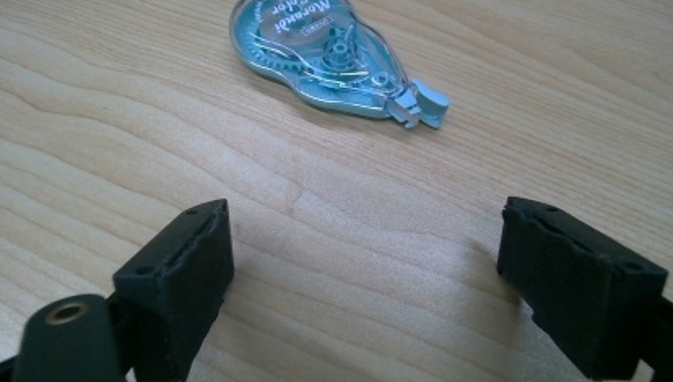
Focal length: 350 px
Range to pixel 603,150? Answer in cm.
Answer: 12.4
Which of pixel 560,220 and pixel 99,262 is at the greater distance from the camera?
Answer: pixel 99,262
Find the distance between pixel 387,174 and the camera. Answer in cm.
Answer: 11.9
